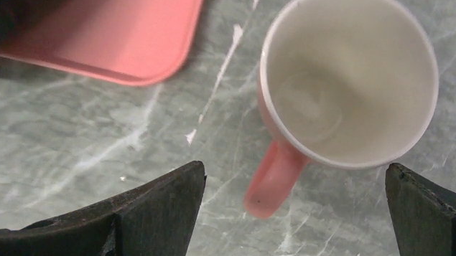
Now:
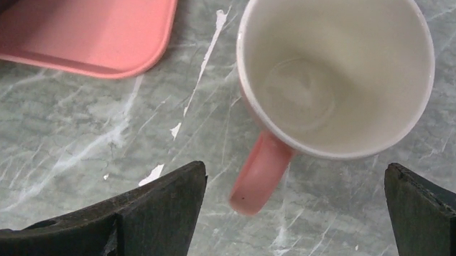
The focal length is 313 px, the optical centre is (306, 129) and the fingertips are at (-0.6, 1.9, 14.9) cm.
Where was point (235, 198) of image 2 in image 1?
[251, 202]
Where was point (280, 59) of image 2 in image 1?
[292, 73]
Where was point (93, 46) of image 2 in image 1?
[118, 54]
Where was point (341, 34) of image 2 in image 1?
[353, 53]
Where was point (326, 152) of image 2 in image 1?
[336, 161]
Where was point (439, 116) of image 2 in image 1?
[441, 132]
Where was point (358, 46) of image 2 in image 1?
[368, 65]
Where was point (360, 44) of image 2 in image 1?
[370, 62]
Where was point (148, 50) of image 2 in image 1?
[169, 60]
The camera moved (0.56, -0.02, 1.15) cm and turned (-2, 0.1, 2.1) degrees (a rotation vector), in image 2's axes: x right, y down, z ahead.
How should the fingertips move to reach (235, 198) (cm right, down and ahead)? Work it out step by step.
Same point in image 1: (251, 202)
Lens distortion: small
Without the rotation = (251, 202) rotated by (2, -0.1, -2.1) degrees = (253, 193)
Disparity in x = 253 - 235 = 18 px
Pixels from centre = 253 - 306 = -53 px
Depth = (focal length * move right - pixels from centre * move ahead) / disparity = (313 * 0.56 - (-53) * 1.15) / 18 = (175.28 - (-60.95)) / 18 = 236.23 / 18 = 13.1 cm
Right of the camera = (x - centre x) * depth / focal length = (235 - 306) * 13.1 / 313 = -3.0 cm
Down from the camera = (y - centre y) * depth / focal length = (198 - 129) * 13.1 / 313 = 2.9 cm
From the fingertips = (right, down, depth) - fingertips = (-3.0, 2.9, 13.1) - (-0.6, 1.9, 14.9) = (-2.4, 1.0, -1.8) cm
If I closed now, would that point be between the fingertips? maybe
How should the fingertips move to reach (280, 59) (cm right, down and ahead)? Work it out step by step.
Same point in image 1: (292, 73)
Lens distortion: small
Without the rotation = (292, 73) rotated by (2, -0.1, -2.1) degrees = (289, 62)
Disparity in x = 289 - 280 = 9 px, too small to triangulate
Estimated depth: about 21.5 cm
Right of the camera = (x - centre x) * depth / focal length = (280 - 306) * 21.5 / 313 = -1.8 cm
Down from the camera = (y - centre y) * depth / focal length = (59 - 129) * 21.5 / 313 = -4.8 cm
From the fingertips = (right, down, depth) - fingertips = (-1.8, -4.8, 21.5) - (-0.6, 1.9, 14.9) = (-1.2, -6.7, 6.6) cm
If I closed now, would that point be between the fingertips? no
